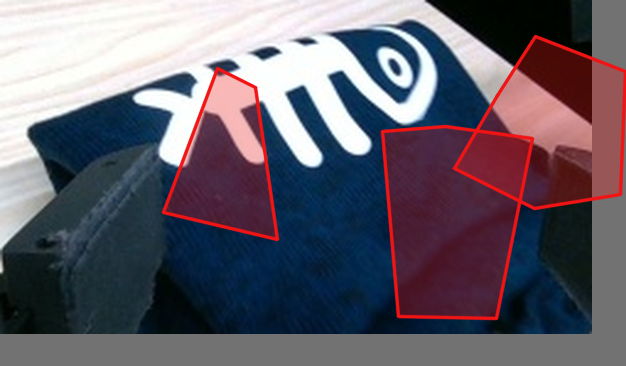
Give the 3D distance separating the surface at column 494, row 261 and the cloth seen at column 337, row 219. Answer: 5.3 cm
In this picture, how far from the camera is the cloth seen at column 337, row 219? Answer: 17.6 cm
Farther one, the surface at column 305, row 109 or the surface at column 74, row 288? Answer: The surface at column 305, row 109
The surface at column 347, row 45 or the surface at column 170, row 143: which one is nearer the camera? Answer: The surface at column 170, row 143
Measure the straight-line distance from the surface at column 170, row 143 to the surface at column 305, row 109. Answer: 5.5 cm
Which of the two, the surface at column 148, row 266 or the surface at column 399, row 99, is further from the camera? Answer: The surface at column 399, row 99
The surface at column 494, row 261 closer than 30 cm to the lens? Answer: Yes
